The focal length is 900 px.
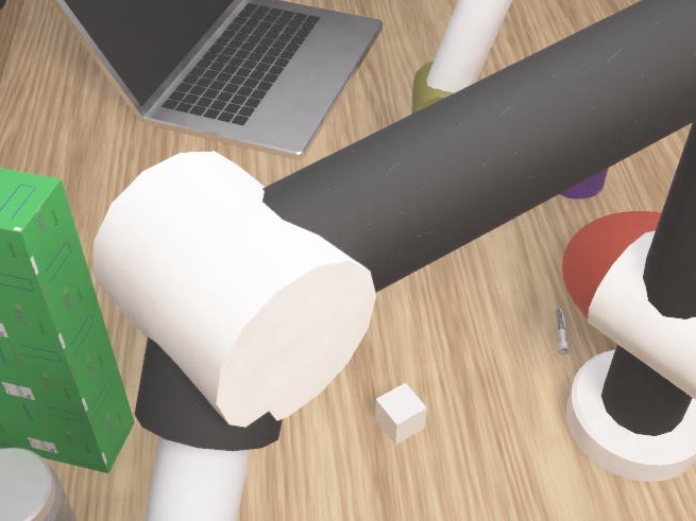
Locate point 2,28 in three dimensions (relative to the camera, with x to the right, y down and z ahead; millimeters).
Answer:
(-1011, -682, 2658)

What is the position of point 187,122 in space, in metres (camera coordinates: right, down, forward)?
(-0.195, -0.168, 1.101)

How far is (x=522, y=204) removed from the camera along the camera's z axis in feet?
1.461

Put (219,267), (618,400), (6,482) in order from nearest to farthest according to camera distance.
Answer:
(219,267) → (6,482) → (618,400)

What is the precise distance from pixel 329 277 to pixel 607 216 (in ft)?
2.105

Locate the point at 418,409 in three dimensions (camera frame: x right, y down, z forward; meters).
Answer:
(0.061, 0.130, 0.787)

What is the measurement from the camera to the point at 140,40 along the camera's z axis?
44.17 inches

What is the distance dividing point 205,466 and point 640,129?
0.271m

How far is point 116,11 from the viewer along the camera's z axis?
3.593 feet

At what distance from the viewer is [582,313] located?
872mm

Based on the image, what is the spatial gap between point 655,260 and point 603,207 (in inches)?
14.62

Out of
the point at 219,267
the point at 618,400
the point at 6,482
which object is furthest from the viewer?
the point at 618,400

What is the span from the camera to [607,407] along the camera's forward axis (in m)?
0.777

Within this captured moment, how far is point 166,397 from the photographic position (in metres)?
0.416

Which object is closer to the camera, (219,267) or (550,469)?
(219,267)

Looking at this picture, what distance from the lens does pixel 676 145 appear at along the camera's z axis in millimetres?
1089

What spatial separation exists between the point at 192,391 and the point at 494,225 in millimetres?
167

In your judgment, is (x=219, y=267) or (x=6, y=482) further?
(x=6, y=482)

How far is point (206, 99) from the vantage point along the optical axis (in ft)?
3.715

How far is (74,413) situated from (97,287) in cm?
23.4

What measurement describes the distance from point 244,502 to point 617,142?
0.465 meters

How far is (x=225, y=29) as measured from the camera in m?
1.246
